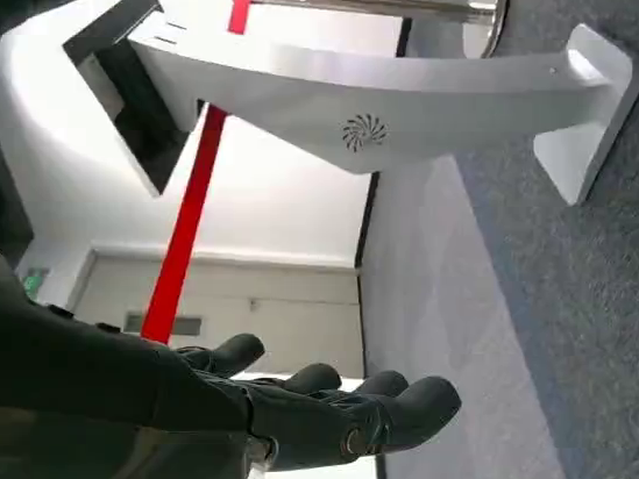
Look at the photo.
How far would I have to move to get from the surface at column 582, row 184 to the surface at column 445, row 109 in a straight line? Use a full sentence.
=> The 3D distance between the surface at column 582, row 184 and the surface at column 445, row 109 comes to 0.350 m.
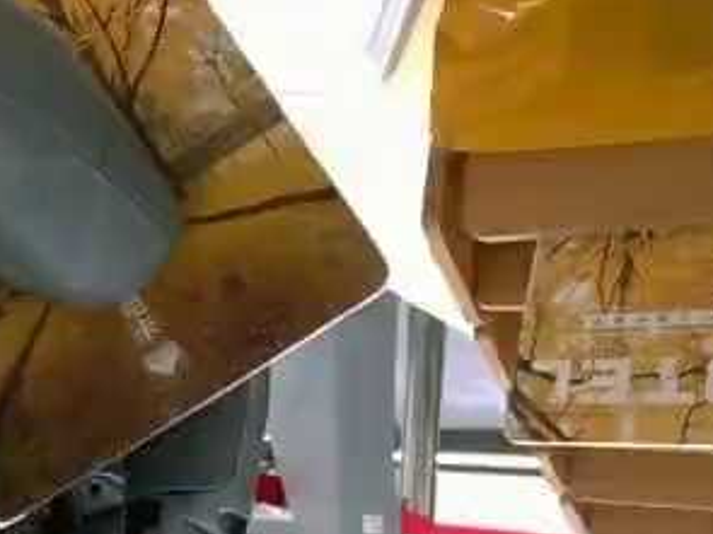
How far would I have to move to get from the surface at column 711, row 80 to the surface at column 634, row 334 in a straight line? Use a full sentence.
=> The 3D distance between the surface at column 711, row 80 and the surface at column 634, row 334 comes to 0.044 m.
